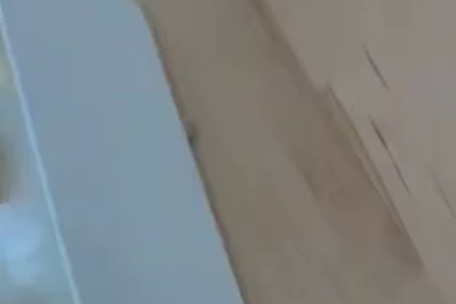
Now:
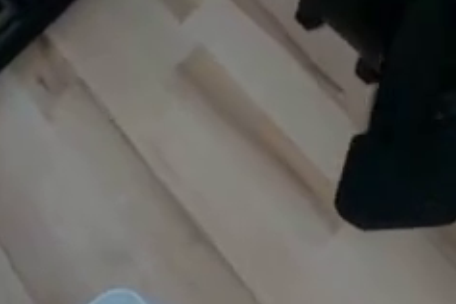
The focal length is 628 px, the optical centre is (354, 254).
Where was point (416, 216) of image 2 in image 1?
moved
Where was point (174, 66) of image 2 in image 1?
out of view
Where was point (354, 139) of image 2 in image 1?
out of view
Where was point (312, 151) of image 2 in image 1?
out of view
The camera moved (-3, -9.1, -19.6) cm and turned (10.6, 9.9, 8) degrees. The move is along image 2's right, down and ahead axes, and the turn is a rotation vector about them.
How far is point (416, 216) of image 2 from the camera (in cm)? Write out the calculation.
Same point in image 1: it moved, so can't triangulate
Estimated depth ≈ 27.3 cm
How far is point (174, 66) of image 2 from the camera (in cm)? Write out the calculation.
Same point in image 1: out of view, so can't triangulate
Estimated depth ≈ 50.1 cm
